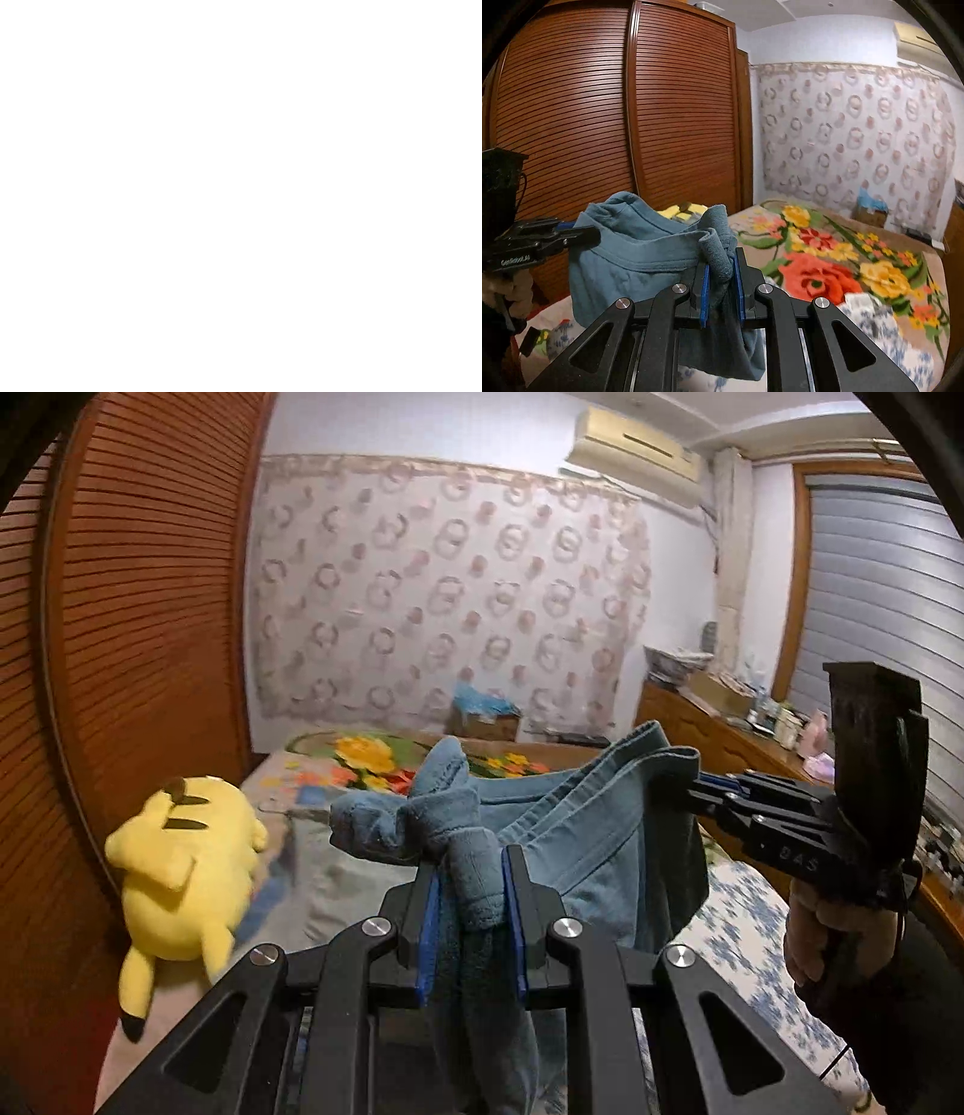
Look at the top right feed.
From where this photo was taken, how far away is the bright flowered blanket at <828, 266>? -> 70.7 cm.
Is point <702, 128> nearer the camera than point <828, 156>, or is it the reverse? -> Point <702, 128>.
the camera and the pants at <626, 256> less than 6.5 cm apart? Yes or no? -> No.
Is point <810, 187> farther from the camera than the wooden slatted wardrobe at <602, 120>? Yes or no? -> Yes.
which is deeper point <599, 73> or point <841, 132> -> Point <841, 132>.
what is distance of point <755, 98> to the camera -> 193.3 cm.
please estimate depth for point <775, 103> -> 180.4 cm.
